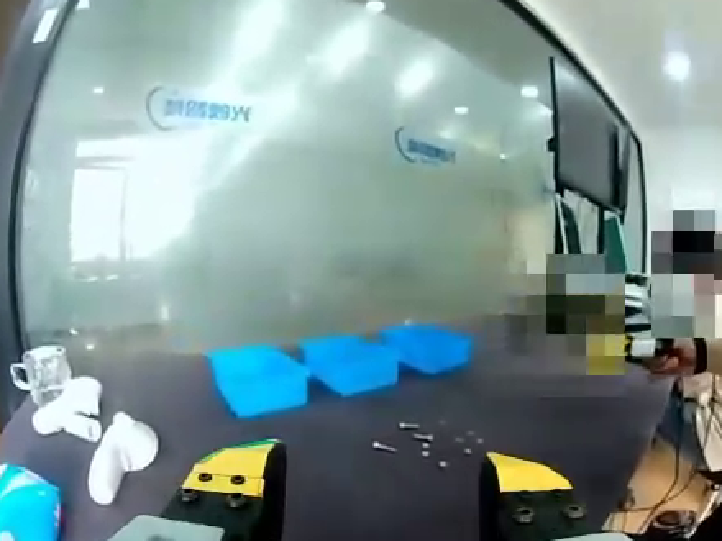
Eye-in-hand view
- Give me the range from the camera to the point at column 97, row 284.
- Approximately 54.9 cm.
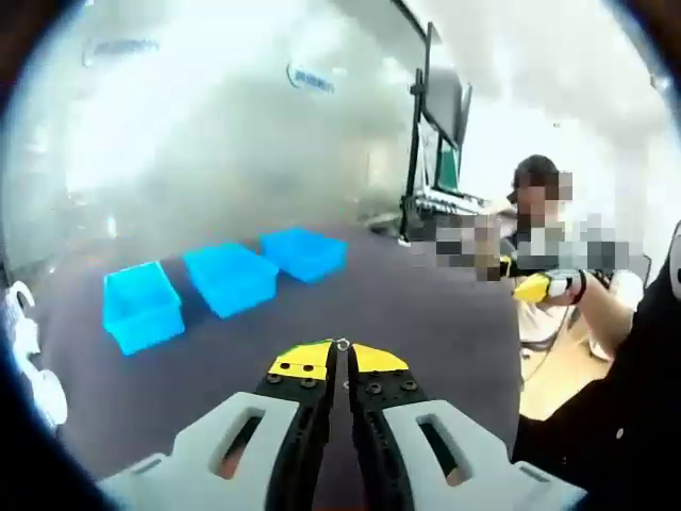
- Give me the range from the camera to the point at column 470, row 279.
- Approximately 47.9 cm.
